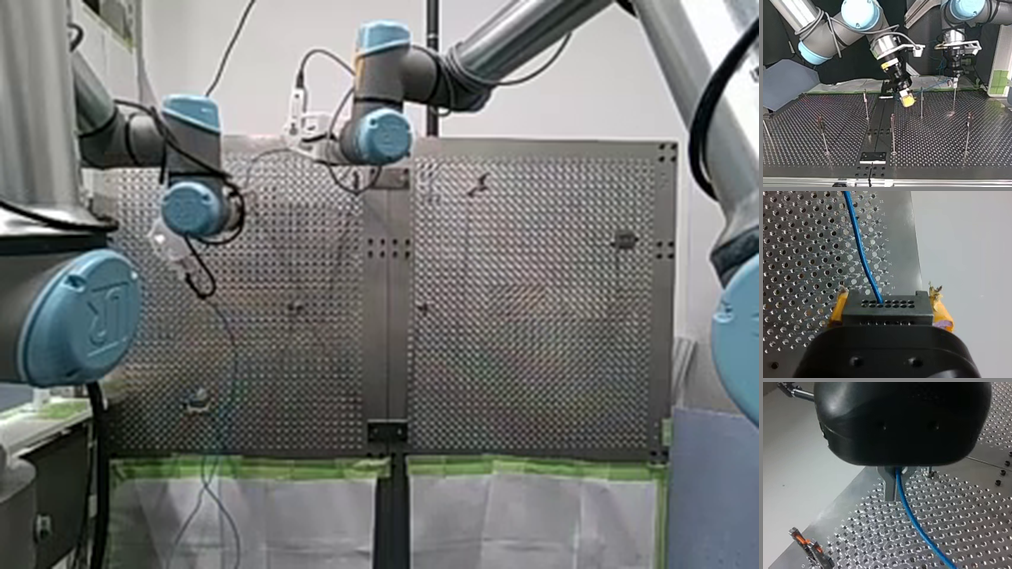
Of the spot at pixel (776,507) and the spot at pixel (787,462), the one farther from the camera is the spot at pixel (787,462).
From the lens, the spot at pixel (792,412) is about 2.1 m away.
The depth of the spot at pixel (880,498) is 0.5 m.
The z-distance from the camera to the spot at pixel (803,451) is 1.7 m.
